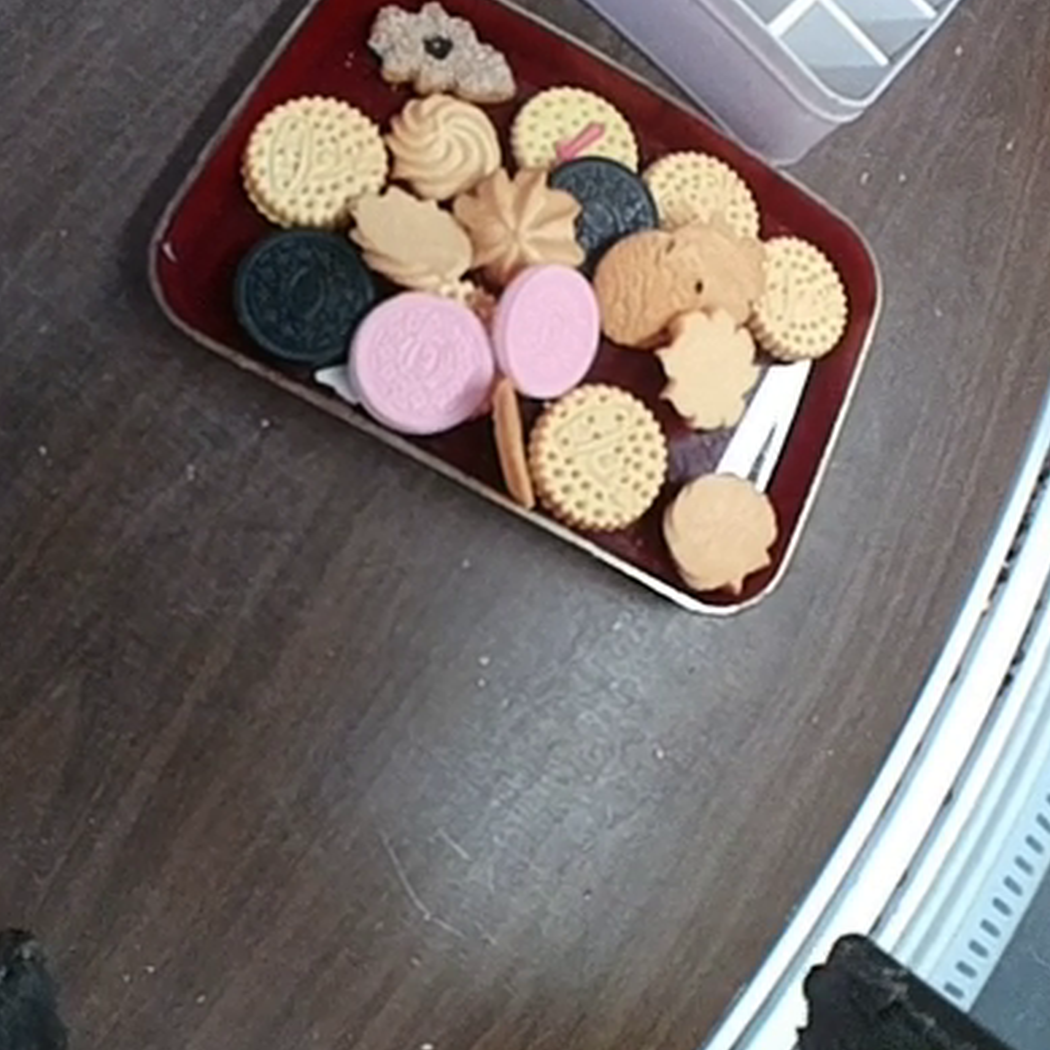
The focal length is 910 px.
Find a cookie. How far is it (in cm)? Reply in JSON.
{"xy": [600, 454], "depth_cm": 29.7}
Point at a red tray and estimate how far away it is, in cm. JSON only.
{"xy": [211, 225], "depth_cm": 28.2}
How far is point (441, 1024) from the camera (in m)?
0.290
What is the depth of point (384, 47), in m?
0.295
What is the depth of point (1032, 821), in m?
0.342
